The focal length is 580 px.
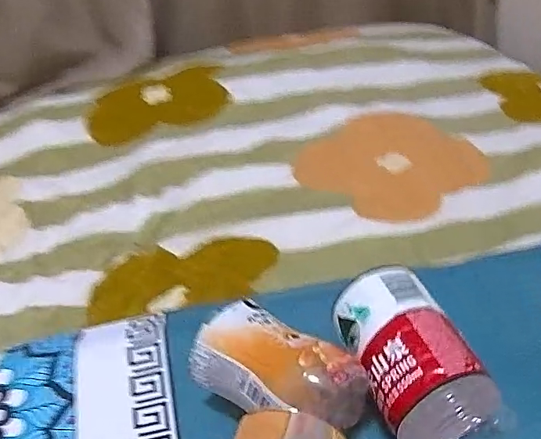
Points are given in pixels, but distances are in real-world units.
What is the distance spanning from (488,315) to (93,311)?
0.485 metres

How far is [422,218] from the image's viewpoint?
0.764 metres

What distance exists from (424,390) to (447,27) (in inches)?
55.67

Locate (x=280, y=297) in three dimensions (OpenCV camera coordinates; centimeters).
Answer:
(0.7, 5.7, 42.3)

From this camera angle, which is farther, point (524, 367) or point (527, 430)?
point (524, 367)

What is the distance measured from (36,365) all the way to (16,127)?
0.811 meters

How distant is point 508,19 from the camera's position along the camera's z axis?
137.3 cm

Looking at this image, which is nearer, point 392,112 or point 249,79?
point 392,112

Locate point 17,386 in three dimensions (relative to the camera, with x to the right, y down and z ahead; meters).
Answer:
(-0.173, 0.107, 0.359)

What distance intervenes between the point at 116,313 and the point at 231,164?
31.1 centimetres

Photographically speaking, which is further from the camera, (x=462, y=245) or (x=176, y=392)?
(x=462, y=245)

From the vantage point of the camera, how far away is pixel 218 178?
86.3cm

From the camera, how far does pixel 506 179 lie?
32.04 inches

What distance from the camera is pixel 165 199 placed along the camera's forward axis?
0.842 m

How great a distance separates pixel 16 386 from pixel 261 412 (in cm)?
19.3

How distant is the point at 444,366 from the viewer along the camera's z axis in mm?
272

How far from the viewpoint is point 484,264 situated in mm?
418

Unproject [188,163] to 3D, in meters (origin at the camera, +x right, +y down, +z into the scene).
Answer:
(-0.126, -0.090, 0.902)

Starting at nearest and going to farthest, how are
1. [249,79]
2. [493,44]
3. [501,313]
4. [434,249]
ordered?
[501,313] < [434,249] < [249,79] < [493,44]

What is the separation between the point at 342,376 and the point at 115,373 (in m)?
0.161

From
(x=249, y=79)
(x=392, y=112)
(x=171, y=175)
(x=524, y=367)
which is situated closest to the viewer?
(x=524, y=367)

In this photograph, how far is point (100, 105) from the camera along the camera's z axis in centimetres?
107.7

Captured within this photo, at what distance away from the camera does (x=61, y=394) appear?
351 mm
